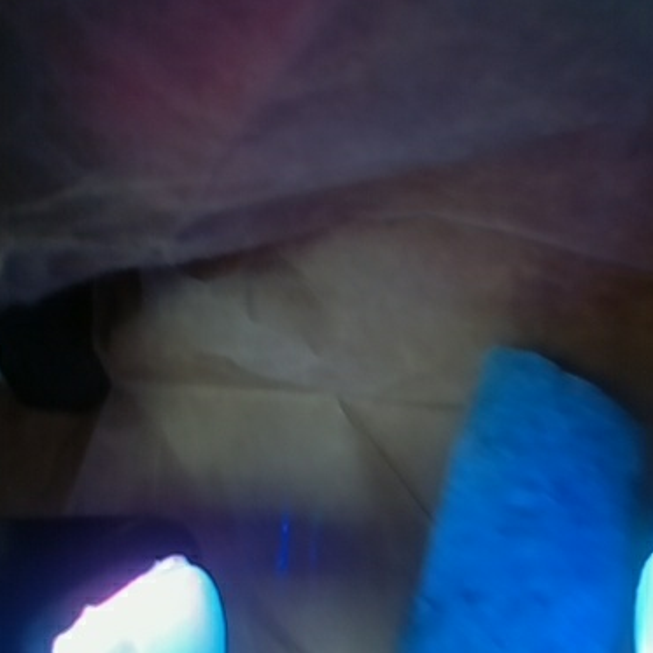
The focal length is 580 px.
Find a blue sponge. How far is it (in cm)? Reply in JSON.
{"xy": [519, 608], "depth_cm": 7.3}
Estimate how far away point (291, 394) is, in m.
0.098
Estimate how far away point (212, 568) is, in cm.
9.4
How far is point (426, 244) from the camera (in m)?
0.094
